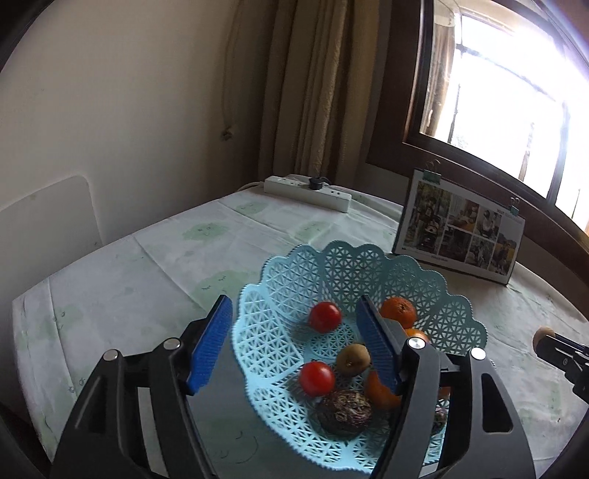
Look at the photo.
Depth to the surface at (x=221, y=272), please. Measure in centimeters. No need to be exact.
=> 25cm or so.
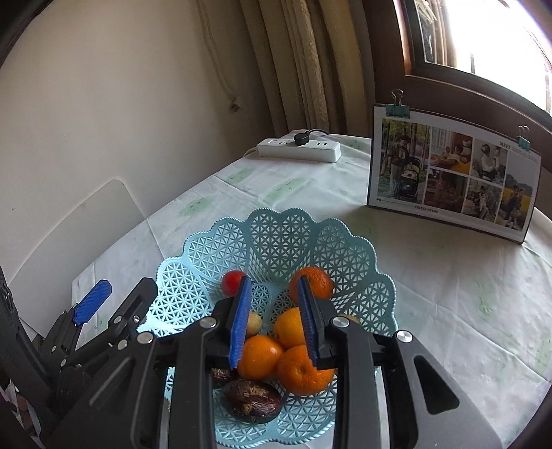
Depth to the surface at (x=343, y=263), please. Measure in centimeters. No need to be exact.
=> 19cm or so.
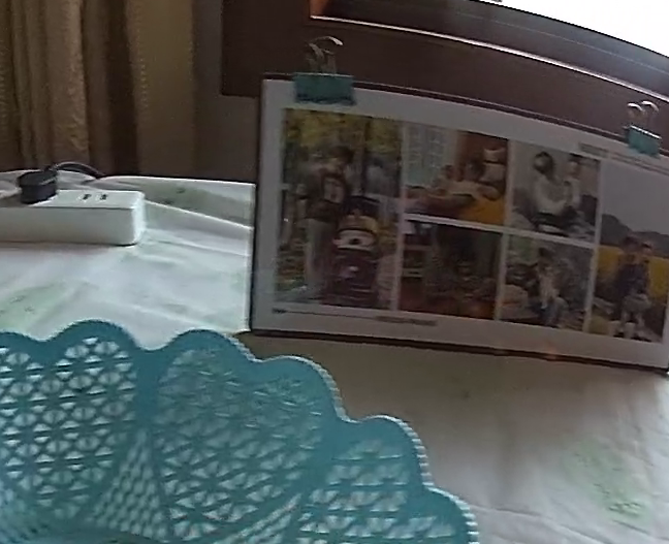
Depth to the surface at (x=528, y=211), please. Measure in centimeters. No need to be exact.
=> 37cm or so.
